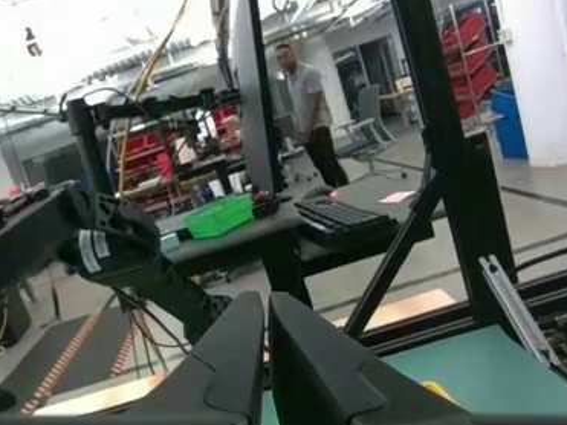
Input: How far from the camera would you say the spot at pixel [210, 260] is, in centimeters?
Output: 105.1cm
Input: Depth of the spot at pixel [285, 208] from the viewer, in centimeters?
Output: 119.7cm
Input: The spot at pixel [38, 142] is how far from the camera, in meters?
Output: 4.652m
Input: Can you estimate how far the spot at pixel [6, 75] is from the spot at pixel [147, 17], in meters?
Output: 1.427m
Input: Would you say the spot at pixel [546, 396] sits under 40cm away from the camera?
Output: no
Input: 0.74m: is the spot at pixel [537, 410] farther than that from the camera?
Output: no
